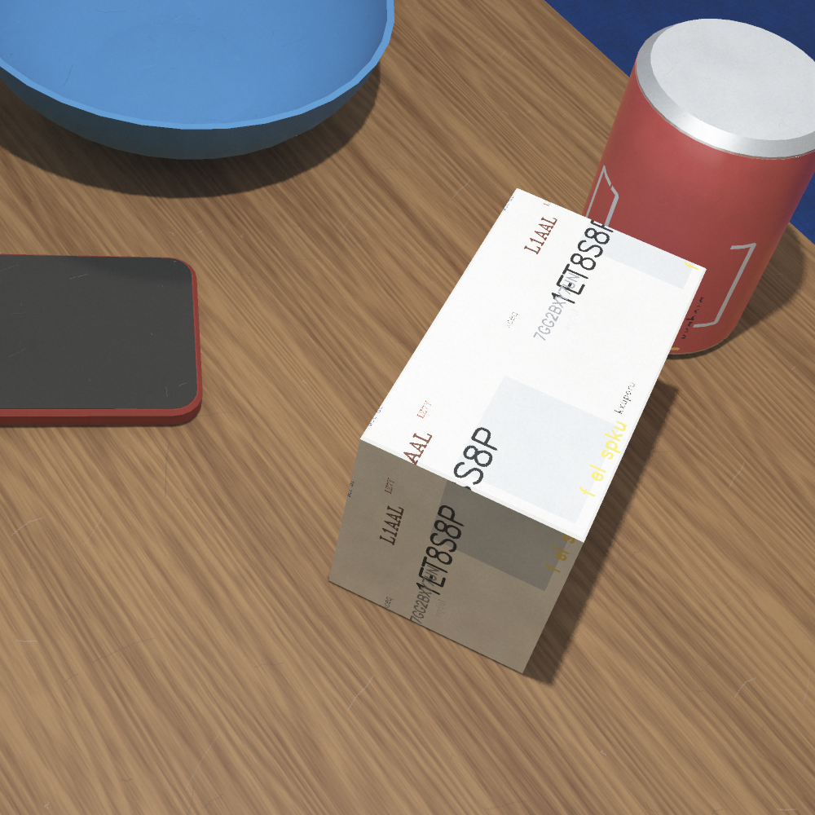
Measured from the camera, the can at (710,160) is 475 mm away.
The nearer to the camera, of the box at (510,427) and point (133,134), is the box at (510,427).
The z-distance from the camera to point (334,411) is 510 mm.
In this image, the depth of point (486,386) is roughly 424 mm.
